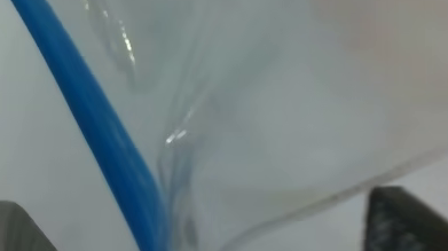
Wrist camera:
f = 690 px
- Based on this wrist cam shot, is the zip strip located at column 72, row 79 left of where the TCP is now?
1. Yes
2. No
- 1.
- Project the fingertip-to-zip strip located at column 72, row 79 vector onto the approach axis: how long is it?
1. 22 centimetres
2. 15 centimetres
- 1.
